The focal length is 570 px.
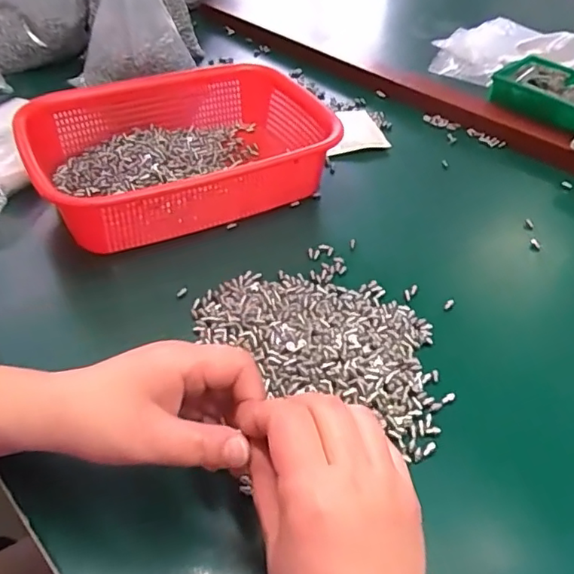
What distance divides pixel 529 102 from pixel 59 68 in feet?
2.09

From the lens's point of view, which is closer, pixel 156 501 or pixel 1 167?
pixel 156 501

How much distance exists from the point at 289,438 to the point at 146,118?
0.50m

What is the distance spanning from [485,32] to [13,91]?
71.7 centimetres

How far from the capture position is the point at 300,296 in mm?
468

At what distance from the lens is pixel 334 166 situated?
0.64m

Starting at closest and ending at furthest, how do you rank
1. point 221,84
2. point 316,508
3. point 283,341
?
point 316,508 < point 283,341 < point 221,84

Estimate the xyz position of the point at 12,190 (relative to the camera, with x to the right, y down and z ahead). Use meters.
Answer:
(-0.276, -0.098, 0.569)

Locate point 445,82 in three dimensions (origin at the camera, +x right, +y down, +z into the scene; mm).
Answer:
(225, -290, 794)

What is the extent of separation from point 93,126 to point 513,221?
1.671 feet

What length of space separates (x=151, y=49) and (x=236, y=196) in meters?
0.30

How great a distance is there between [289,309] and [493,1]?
121.6cm

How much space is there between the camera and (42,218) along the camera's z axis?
1.828ft

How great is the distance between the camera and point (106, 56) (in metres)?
0.71

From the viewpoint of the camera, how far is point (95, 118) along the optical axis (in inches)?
24.48

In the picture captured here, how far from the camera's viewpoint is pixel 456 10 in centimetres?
134.4

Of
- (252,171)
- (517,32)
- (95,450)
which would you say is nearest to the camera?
(95,450)

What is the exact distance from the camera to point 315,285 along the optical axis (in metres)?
0.48

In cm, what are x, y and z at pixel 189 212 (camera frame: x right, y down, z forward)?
(-8.9, -6.8, 51.4)

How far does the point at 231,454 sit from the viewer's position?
0.29 m

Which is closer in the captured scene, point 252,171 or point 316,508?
point 316,508

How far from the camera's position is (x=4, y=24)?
79.5 cm

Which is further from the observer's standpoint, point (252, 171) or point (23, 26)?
point (23, 26)
